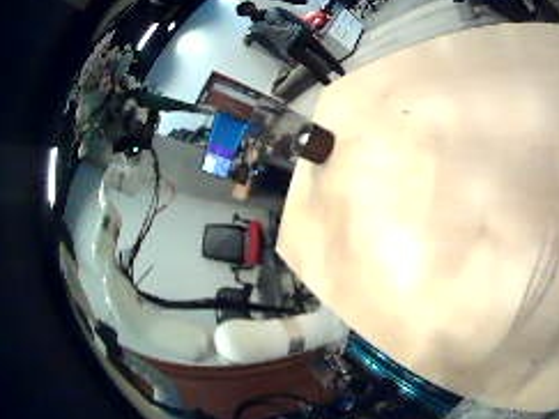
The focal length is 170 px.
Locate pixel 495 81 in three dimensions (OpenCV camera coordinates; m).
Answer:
(0.318, -0.216, 0.072)

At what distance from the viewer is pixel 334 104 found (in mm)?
538

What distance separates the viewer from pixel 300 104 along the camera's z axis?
9.444ft

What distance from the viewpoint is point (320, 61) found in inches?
82.79

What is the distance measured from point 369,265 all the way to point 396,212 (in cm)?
12.2

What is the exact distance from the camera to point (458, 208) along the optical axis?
15.2 cm

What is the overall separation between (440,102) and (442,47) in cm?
18.5

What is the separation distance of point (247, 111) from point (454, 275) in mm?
4279

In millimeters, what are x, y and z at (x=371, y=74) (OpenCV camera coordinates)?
(238, -417, 379)

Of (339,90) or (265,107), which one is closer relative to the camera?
(265,107)

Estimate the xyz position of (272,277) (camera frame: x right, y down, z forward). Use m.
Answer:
(-0.081, 0.539, 1.422)

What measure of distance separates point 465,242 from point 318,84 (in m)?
3.147

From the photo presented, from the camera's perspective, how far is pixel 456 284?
0.470ft

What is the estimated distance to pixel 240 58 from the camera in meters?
3.219

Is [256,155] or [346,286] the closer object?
[346,286]

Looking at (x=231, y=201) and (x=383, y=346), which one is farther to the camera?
(x=231, y=201)

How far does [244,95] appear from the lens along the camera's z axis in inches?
139.41

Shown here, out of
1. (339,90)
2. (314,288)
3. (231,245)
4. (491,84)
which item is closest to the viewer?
(491,84)

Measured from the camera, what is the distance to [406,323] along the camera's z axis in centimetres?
20.9

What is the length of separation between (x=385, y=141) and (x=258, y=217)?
2.514 m

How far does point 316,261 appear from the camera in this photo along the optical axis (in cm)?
47.7

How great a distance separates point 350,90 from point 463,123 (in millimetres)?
419

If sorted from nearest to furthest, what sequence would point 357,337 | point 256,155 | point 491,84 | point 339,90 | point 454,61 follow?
point 491,84 < point 454,61 < point 357,337 < point 339,90 < point 256,155
